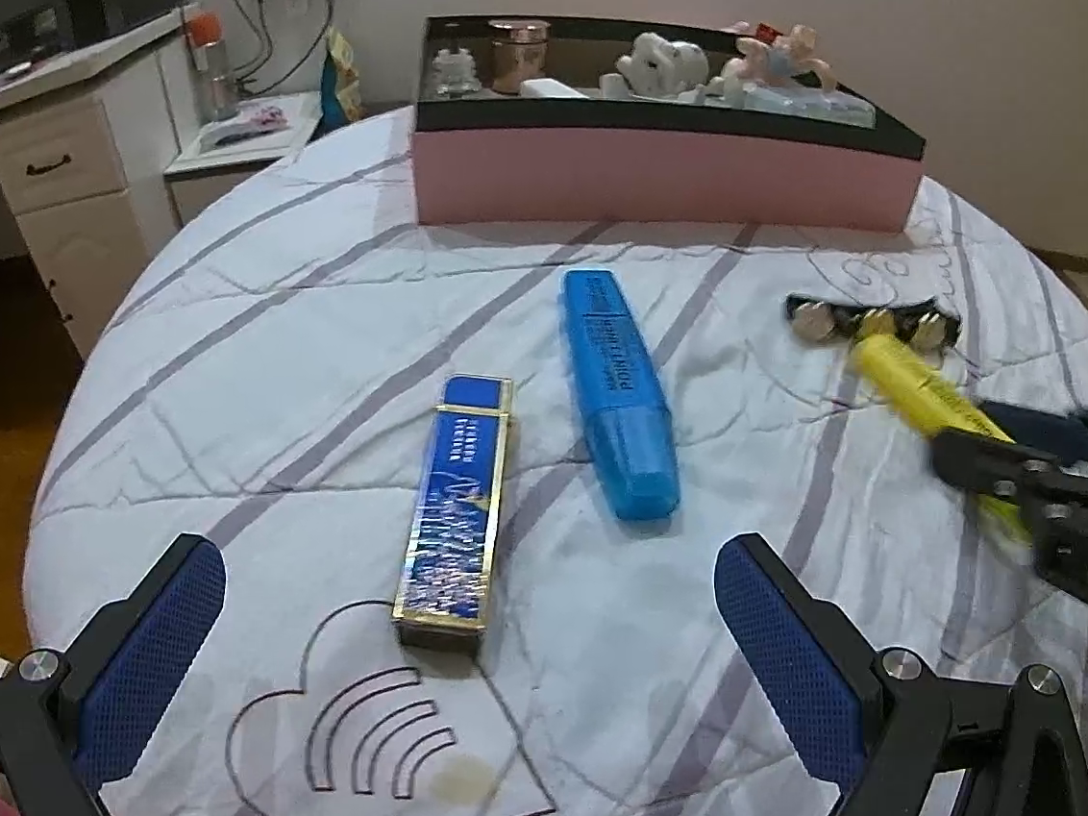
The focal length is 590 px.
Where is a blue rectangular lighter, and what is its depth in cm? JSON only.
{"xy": [456, 509], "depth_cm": 13.8}
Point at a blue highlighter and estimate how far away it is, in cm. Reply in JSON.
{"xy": [619, 394], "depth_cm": 16.3}
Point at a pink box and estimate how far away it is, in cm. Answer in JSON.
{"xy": [662, 178], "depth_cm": 25.0}
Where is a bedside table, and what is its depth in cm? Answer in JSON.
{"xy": [239, 149], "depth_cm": 104.5}
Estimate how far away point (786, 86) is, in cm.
26.2
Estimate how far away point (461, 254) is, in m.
0.241
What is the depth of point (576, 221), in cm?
26.0
